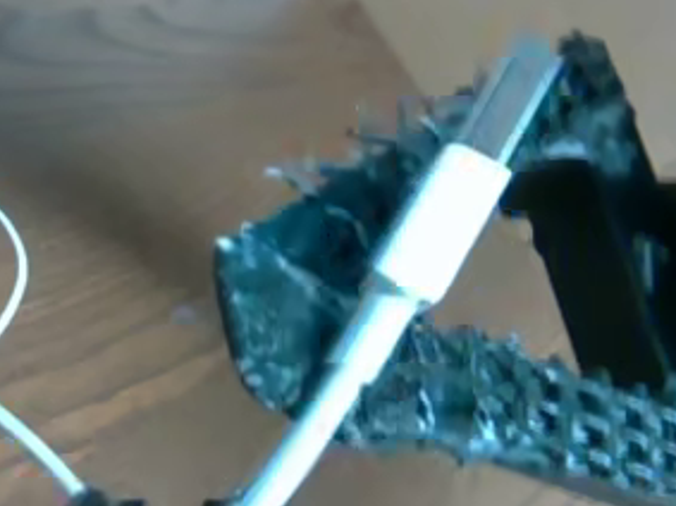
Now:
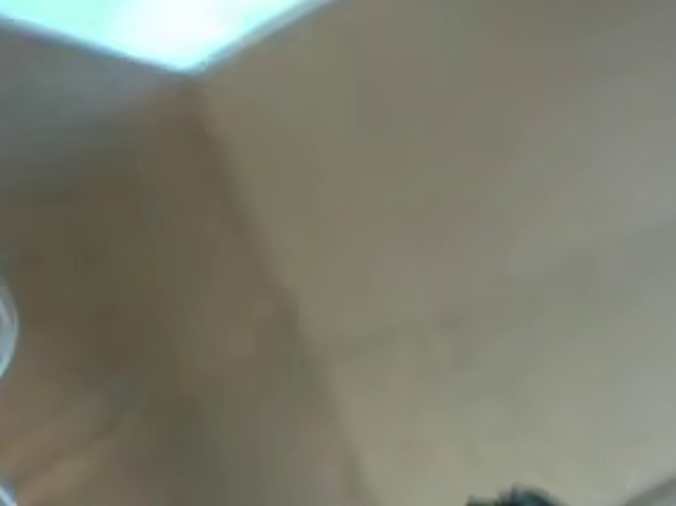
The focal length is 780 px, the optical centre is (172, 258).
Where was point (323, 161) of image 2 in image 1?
[487, 12]
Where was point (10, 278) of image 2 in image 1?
[73, 200]
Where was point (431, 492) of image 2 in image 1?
out of view
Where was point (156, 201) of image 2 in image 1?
[274, 98]
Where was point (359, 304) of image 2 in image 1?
hidden
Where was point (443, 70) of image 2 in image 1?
out of view
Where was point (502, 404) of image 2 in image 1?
out of view
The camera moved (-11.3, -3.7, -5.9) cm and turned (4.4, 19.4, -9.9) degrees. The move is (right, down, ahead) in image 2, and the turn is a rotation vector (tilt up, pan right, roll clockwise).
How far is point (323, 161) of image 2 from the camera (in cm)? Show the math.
Same point in image 1: (487, 12)
Lens distortion: small
With the camera's turn undone = (487, 12) rotated by (-4.4, -19.4, 9.9) degrees = (234, 123)
Disparity in x = 234 - 323 = -89 px
Pixels from centre = 234 - 172 = 62 px
Depth = (focal length * move right - pixels from centre * move ahead) / disparity = (780 * (-11.3) - 62 * (-5.9)) / (-89) = (-8814 - (-365.8)) / (-89) = -8448.2 / (-89) = 94.9 cm
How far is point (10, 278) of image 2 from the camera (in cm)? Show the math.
Same point in image 1: (73, 200)
Lens distortion: small
With the camera's turn undone = (73, 200) rotated by (-4.4, -19.4, 9.9) degrees = (-209, 215)
Disparity in x = -209 - 10 = -219 px
Pixels from centre = -209 - 172 = -381 px
Depth = (focal length * move right - pixels from centre * move ahead) / disparity = (780 * (-11.3) - (-381) * (-5.9)) / (-219) = (-8814 - 2247.9) / (-219) = -11061.9 / (-219) = 50.5 cm
